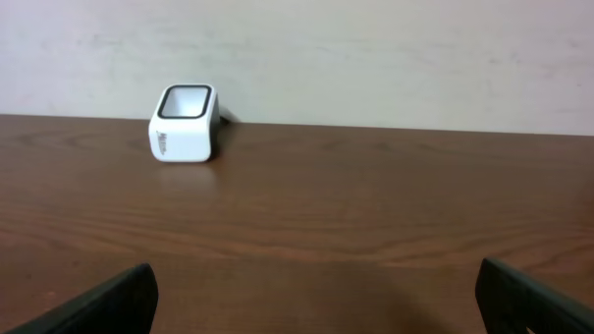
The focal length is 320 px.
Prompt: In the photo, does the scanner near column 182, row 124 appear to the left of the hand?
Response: Yes

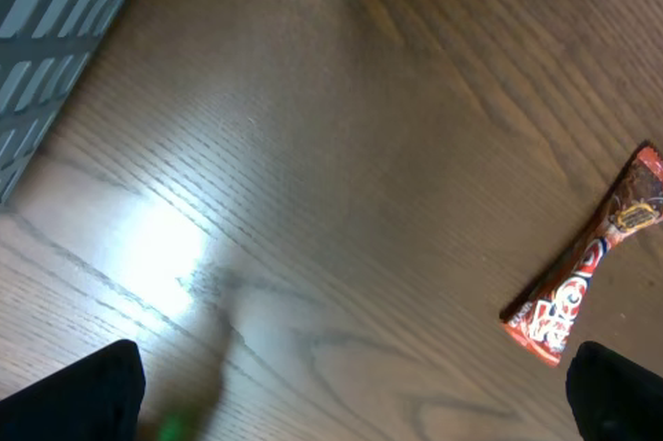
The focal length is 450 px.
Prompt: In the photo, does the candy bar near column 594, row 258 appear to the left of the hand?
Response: No

